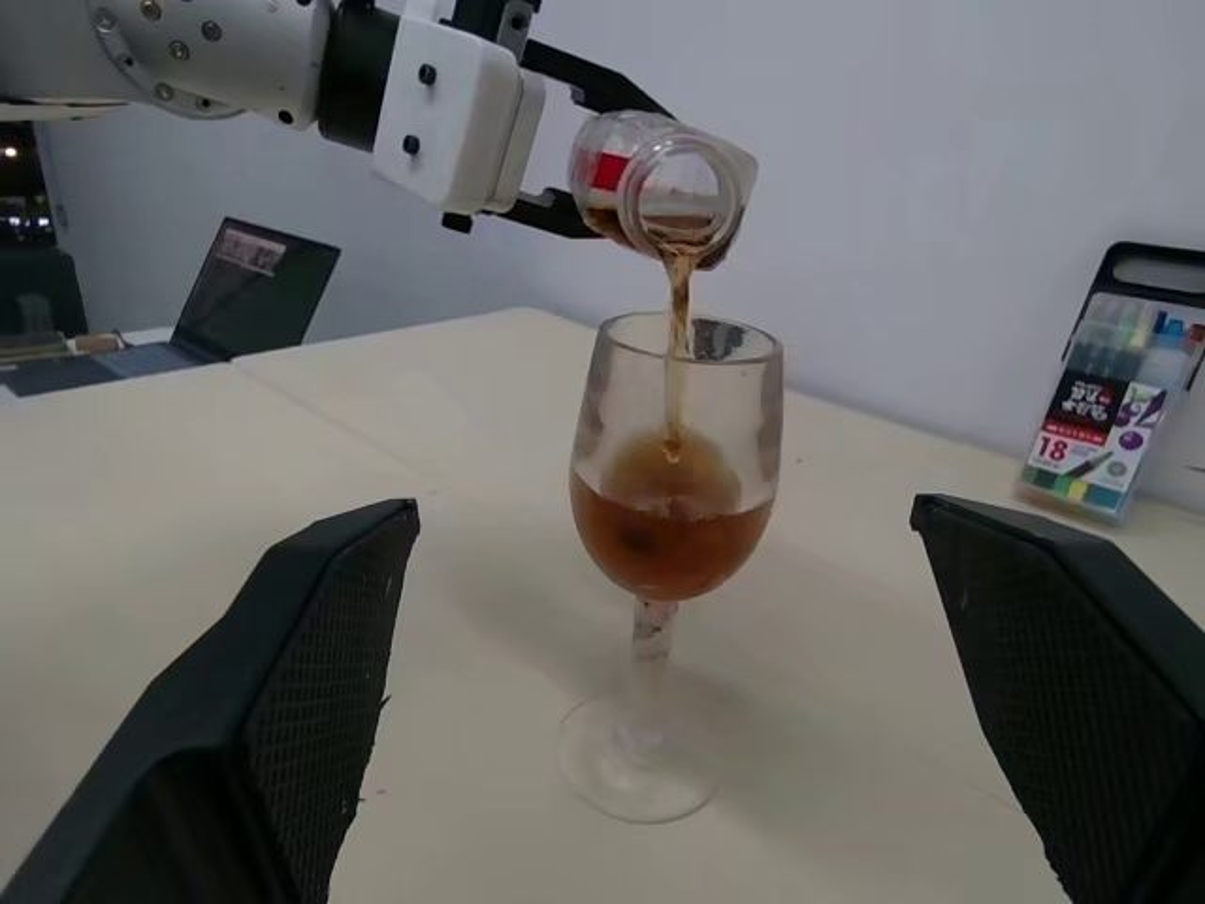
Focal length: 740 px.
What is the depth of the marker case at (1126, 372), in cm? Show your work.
Actual span ≈ 19.1 cm
Edge pixels: (1077, 505), (1173, 247)
Apparent span = √((1173 − 1077)² + (505 − 247)²) = 275 px
Depth = focal length × actual span ÷ apparent span = 740 × 19.1 ÷ 275 = 51.4 cm
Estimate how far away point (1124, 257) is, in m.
0.523
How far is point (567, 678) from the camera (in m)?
0.326
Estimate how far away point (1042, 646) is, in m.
0.075
